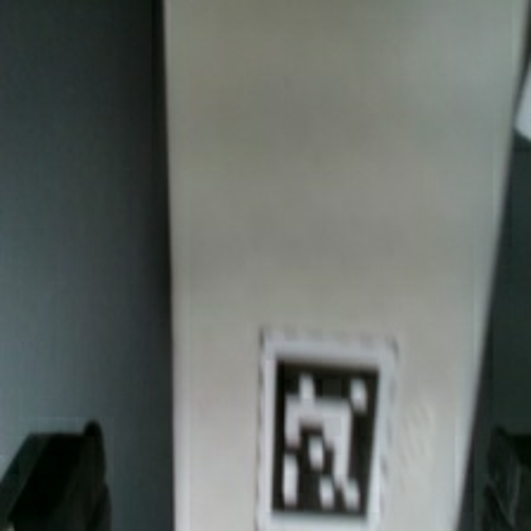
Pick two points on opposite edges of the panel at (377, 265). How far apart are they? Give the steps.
Actual span ≈ 6.0 cm
Endpoints: (174, 265), (491, 265)
Span in the image = 491 - 174 = 317 px
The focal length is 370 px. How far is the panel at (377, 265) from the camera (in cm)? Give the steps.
Distance = focal length × actual span / span in the image = 370 × 6.0 / 317 = 7.0 cm
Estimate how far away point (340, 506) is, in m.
0.079
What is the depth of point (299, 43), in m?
0.065
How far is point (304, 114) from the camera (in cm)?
6.6
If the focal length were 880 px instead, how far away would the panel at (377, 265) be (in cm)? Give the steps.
Distance = focal length × actual span / span in the image = 880 × 6.0 / 317 = 16.7 cm
